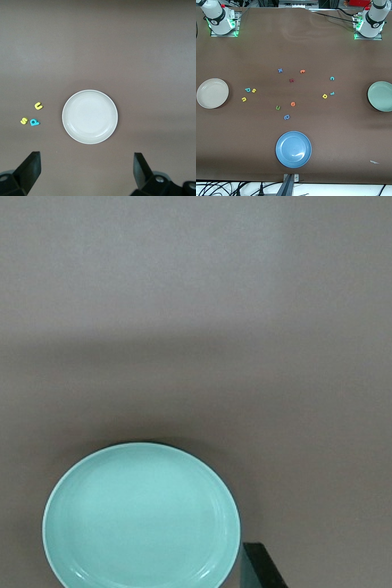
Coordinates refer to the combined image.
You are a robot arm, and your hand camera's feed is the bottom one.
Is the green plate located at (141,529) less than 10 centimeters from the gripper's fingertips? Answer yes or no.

no

